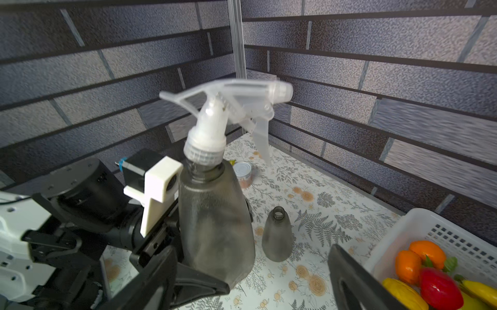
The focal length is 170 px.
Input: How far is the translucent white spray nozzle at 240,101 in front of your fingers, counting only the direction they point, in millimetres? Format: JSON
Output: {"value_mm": 70}
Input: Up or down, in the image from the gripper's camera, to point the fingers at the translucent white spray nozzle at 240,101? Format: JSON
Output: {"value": "up"}
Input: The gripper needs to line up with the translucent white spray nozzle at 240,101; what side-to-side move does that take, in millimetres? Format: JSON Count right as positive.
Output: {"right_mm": -9}
